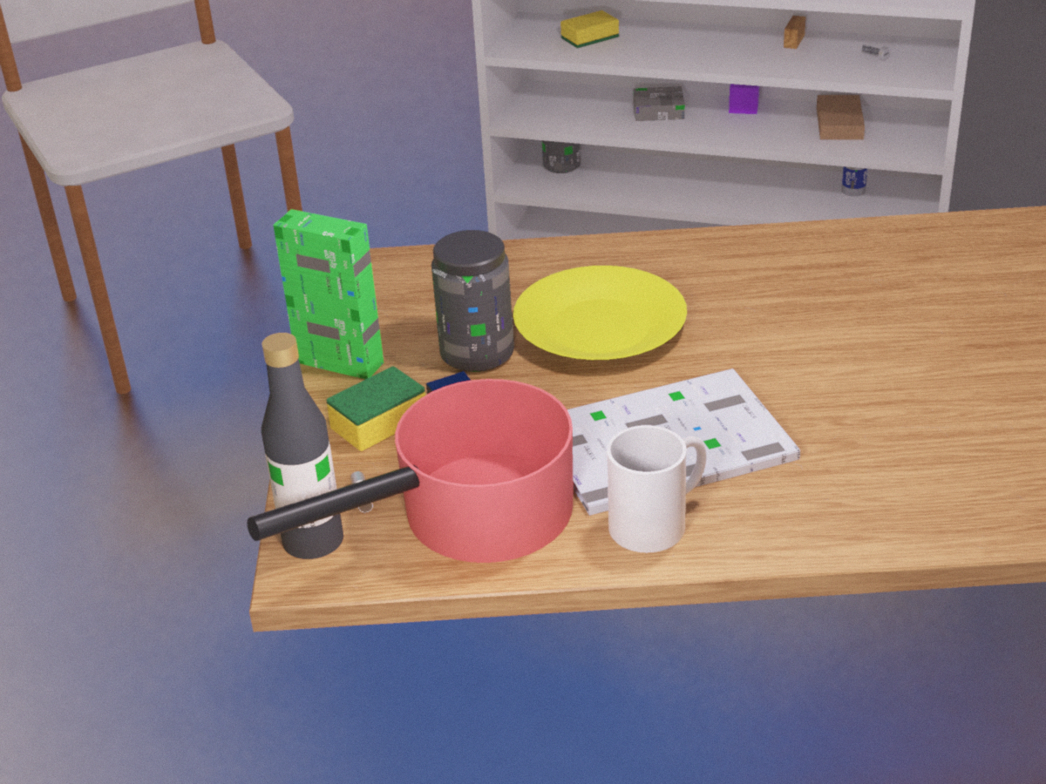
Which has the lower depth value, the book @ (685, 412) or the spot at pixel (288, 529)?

the spot at pixel (288, 529)

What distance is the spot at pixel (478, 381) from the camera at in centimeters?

152 cm

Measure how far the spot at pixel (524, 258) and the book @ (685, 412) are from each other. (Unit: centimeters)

39 cm

